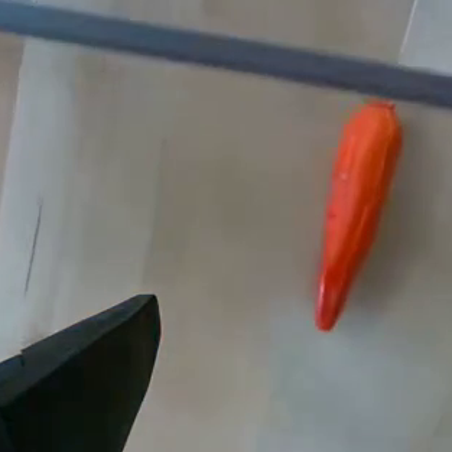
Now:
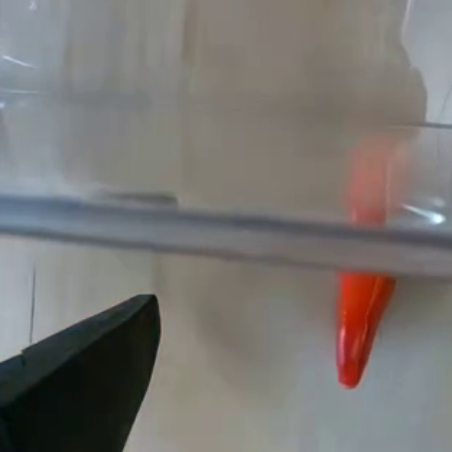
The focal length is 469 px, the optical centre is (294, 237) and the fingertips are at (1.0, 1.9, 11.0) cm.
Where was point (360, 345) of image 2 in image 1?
[336, 297]
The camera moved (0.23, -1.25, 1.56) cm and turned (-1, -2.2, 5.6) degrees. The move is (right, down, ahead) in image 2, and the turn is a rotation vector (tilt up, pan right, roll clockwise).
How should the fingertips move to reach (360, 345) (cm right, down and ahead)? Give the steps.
Same point in image 1: (336, 297)
Lens distortion: small
Without the rotation = (336, 297) rotated by (1, 2.2, -5.6) degrees = (359, 284)
Disparity in y = 284 - 345 = -61 px
Pixels from centre = 284 - 237 = 47 px
Depth = (focal length * move down - pixels from centre * move ahead) / disparity = (469 * (-1.25) - 47 * 1.56) / (-61) = (-586.25 - 73.32) / (-61) = -659.57 / (-61) = 10.8 cm
Right of the camera = (x - centre x) * depth / focal length = (360 - 294) * 10.8 / 469 = 1.5 cm
Down from the camera = (y - centre y) * depth / focal length = (345 - 237) * 10.8 / 469 = 2.5 cm
From the fingertips = (right, down, depth) - fingertips = (1.5, 2.5, 10.8) - (1.0, 1.9, 11.0) = (0.5, 0.6, -0.2) cm
Would closing now pinch that exact spot? yes
